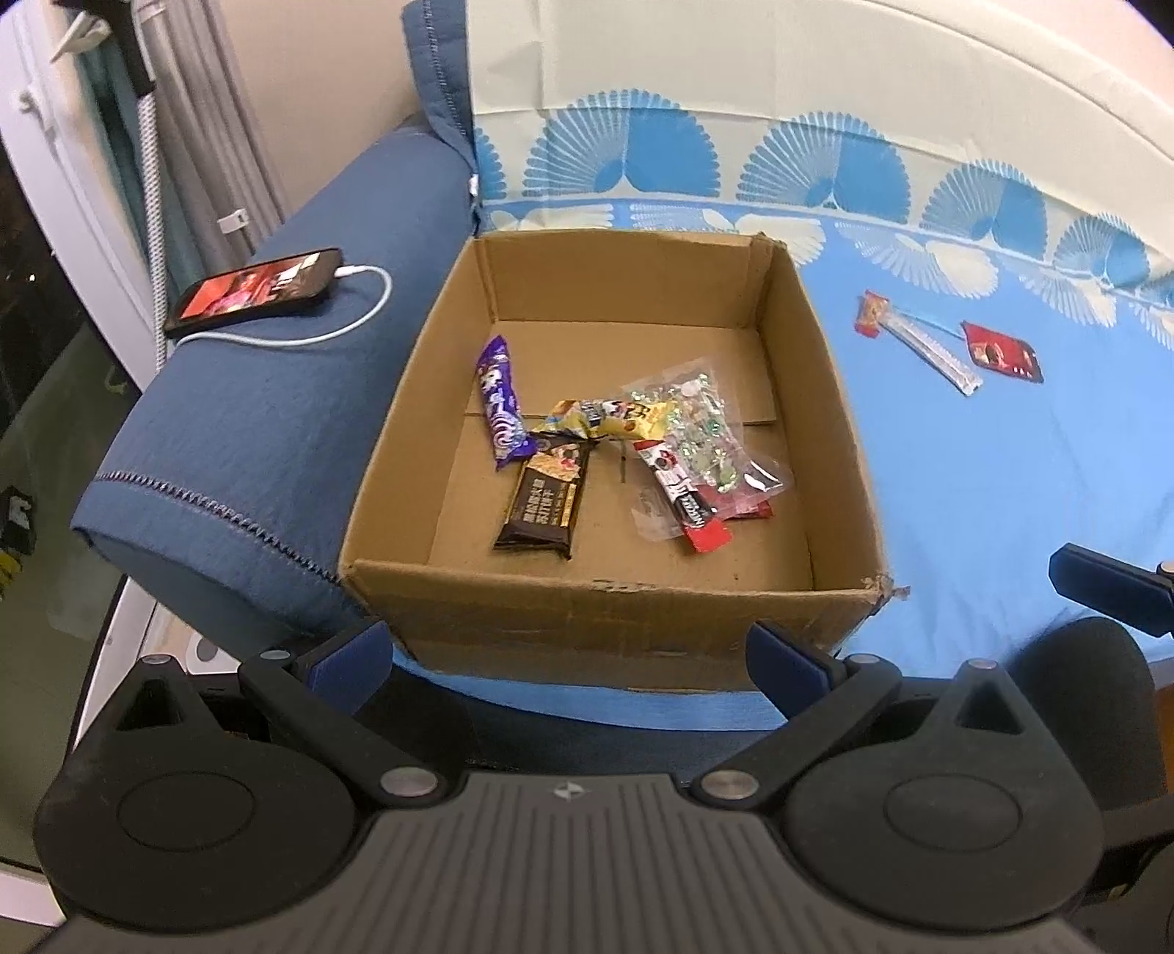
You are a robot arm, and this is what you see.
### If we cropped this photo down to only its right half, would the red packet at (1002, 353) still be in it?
Yes

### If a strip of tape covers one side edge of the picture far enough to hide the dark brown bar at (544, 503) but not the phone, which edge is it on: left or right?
Right

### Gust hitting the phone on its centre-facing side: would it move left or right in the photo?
Left

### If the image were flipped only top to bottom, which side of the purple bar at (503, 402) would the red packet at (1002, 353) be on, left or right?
Right

